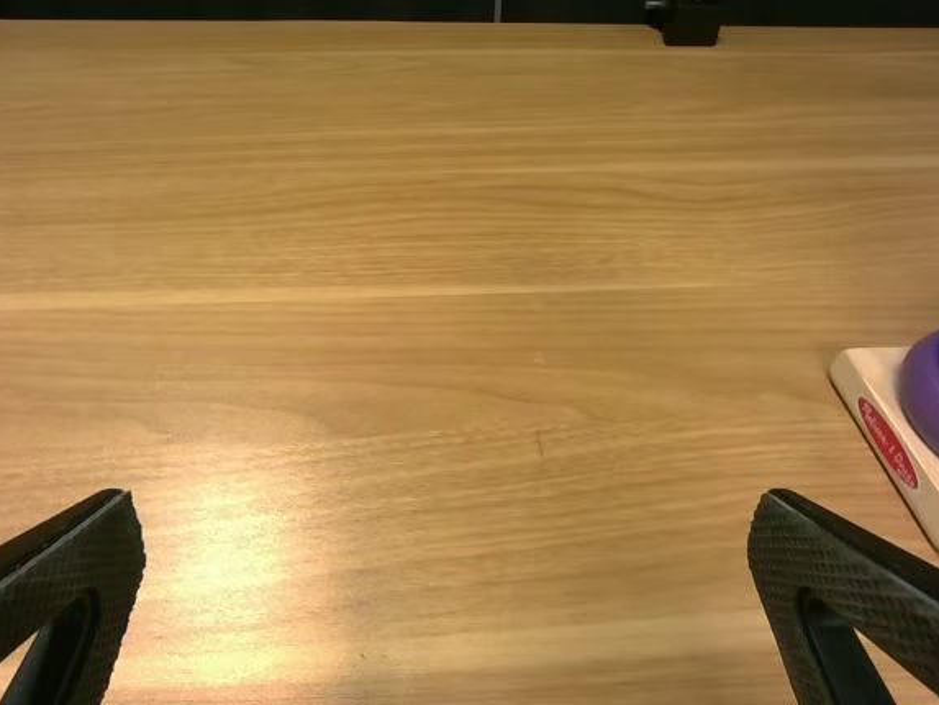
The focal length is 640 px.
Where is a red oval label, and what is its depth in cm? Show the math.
Location: (885, 441)
Edge pixels: (858, 401), (917, 486)
Size in the image = sqrt((917 - 858)^2 + (486 - 401)^2) = 103 px
Physical size: about 3.8 cm
Depth = focal length * physical size / size in the image = 640 * 3.8 / 103 = 23.6 cm
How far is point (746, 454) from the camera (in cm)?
24.8
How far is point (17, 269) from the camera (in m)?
0.31
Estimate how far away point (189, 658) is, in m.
0.19
